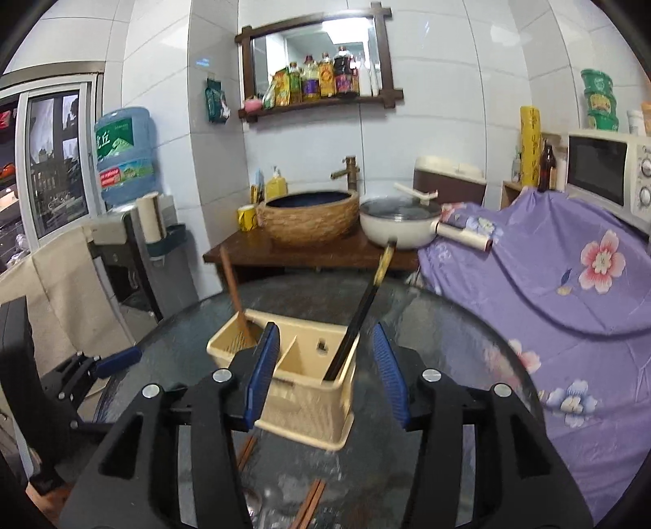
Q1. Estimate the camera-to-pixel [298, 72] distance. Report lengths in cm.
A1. 89.4

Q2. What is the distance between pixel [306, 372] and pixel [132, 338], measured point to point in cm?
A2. 124.7

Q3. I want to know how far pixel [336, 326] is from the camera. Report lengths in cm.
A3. 49.4

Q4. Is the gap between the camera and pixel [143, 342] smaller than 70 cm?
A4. yes

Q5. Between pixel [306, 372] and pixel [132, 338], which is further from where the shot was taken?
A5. pixel [132, 338]

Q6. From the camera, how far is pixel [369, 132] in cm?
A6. 102.6

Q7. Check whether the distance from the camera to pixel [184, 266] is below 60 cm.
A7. no

